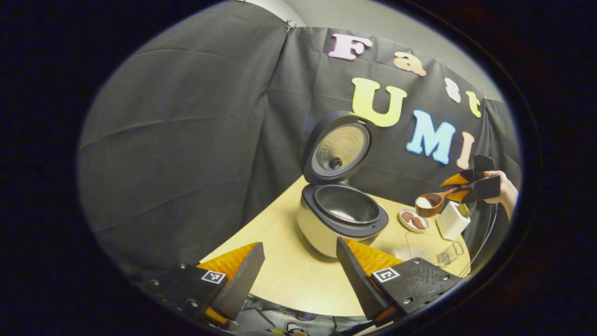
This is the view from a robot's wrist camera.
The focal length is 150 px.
depth at the rice cooker at x=343, y=210: 545 mm
the round wooden table at x=289, y=270 or point x=298, y=72 nearer camera: the round wooden table at x=289, y=270
point x=380, y=262 distance from lens: 83 mm
point x=184, y=221 distance from lens: 584 mm
point x=221, y=180 z distance from camera: 774 mm
point x=282, y=158 depth from viewpoint: 1016 mm
straight-line distance the rice cooker at x=343, y=210 to the round wooden table at x=289, y=270: 326 mm
camera depth of point x=393, y=80: 651 mm
